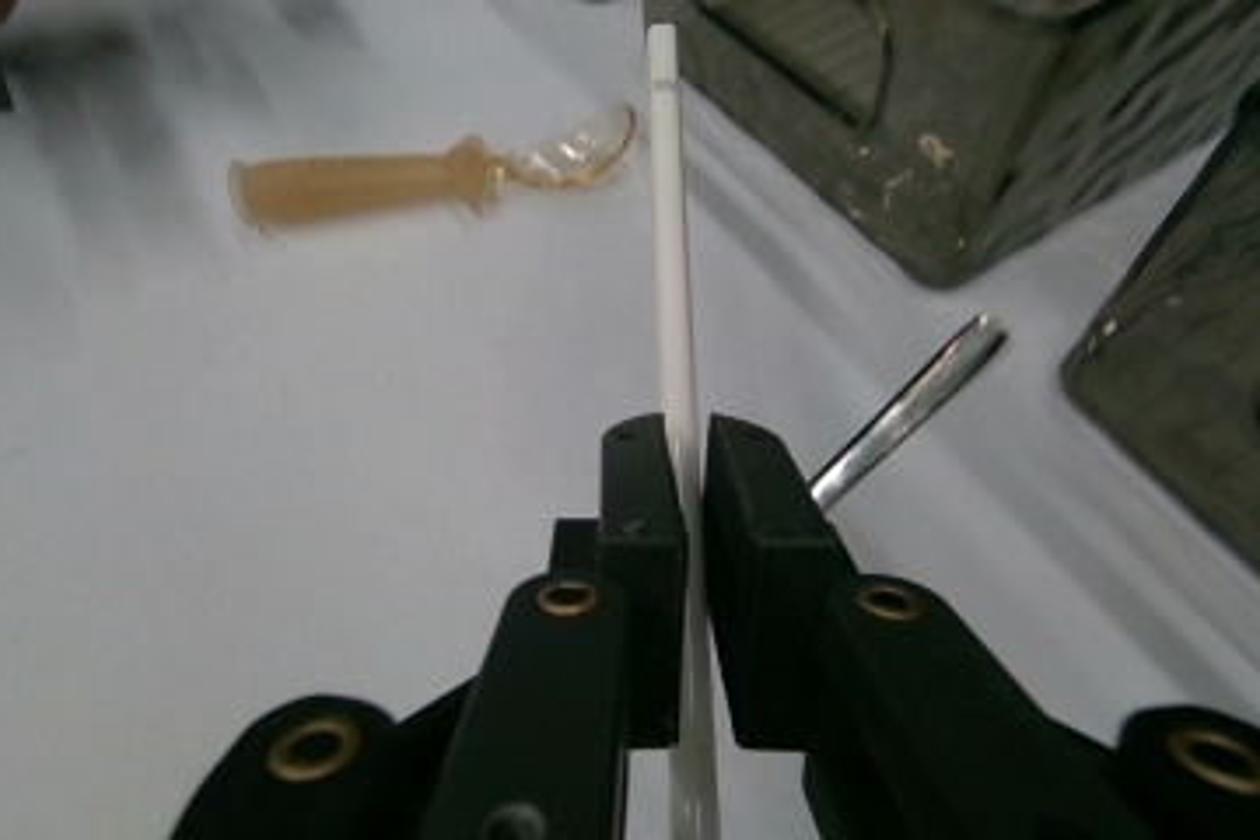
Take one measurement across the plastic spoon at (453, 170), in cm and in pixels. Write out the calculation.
Actual size ~ 12.5 cm
Endpoints: (237, 203), (628, 145)
Size in the image = sqrt((628 - 237)**2 + (203 - 145)**2) = 395 px
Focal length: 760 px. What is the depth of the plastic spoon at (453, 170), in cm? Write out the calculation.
Distance from the camera = focal length * actual size / size in the image = 760 * 12.5 / 395 = 24.1 cm
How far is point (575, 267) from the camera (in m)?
0.223
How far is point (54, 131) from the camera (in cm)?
29.1
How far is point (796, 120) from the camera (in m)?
0.216
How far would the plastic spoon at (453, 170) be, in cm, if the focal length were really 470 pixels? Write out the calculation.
Distance from the camera = focal length * actual size / size in the image = 470 * 12.5 / 395 = 14.9 cm
